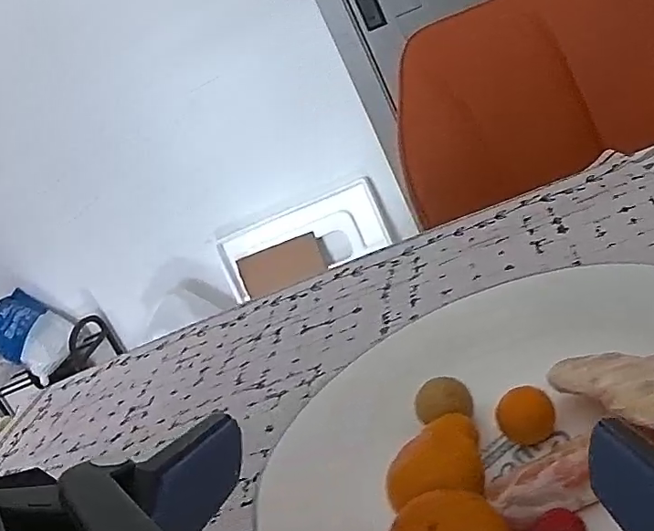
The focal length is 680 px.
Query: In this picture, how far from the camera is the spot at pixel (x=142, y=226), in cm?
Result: I'd estimate 194.9 centimeters.
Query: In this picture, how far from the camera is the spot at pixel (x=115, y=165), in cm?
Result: I'd estimate 189.1 centimeters.
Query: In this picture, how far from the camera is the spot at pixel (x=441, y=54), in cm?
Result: I'd estimate 77.5 centimeters.
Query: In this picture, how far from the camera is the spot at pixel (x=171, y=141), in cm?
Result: I'd estimate 184.2 centimeters.
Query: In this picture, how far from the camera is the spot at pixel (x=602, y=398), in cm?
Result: I'd estimate 23.3 centimeters.
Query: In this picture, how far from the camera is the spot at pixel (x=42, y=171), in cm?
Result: I'd estimate 192.7 centimeters.
